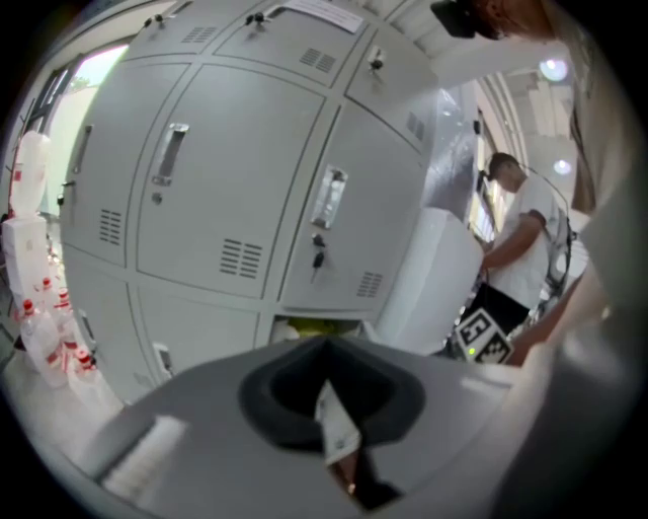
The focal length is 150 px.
Which is the more faraway one, the spot at <336, 131> or the spot at <453, 323>?
spot at <453, 323>

Taking depth into account, what's the distance between the spot at <396, 126> and the spot at <450, 245>? (Unit: inches)
14.1

How far is the spot at <246, 228> from where the picture was taken? (Unit: inches)
9.4

